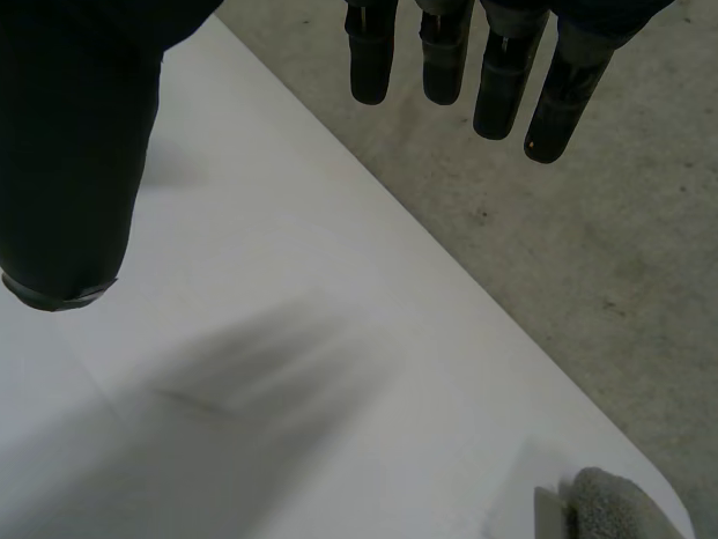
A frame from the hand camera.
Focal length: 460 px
Which is the more faraway one, the spot at column 523, row 135 or the spot at column 335, row 44? The spot at column 335, row 44.
In three-dimensional space, how far apart are the spot at column 335, row 44 and the spot at column 474, row 360? 53.0 cm.
What depth would a depth sensor at the camera report for the spot at column 474, row 360? 47.5 cm.
Looking at this photo, what's the depth of the spot at column 87, row 517? 16.9 cm.
For the log: distance between the spot at column 208, row 146 and the spot at column 132, row 420? 29.5 cm.
